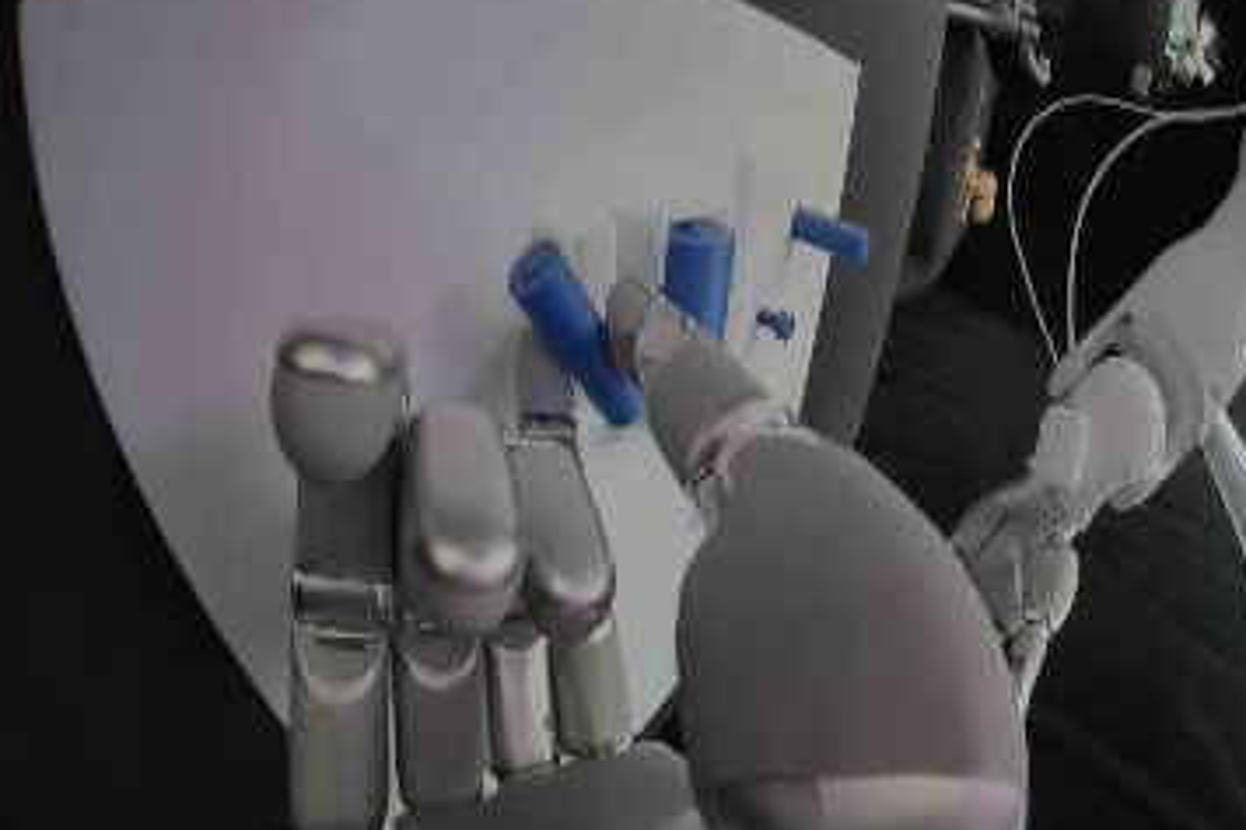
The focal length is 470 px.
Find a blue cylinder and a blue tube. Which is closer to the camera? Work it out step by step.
Blue cylinder: pixel (698, 250), depth: about 14.9 cm
Blue tube: pixel (820, 232), depth: about 23.2 cm
Compare the depths: 14.9 < 23.2
Answer: blue cylinder
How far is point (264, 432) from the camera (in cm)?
9.4
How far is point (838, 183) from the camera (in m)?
0.296
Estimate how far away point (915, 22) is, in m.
0.339
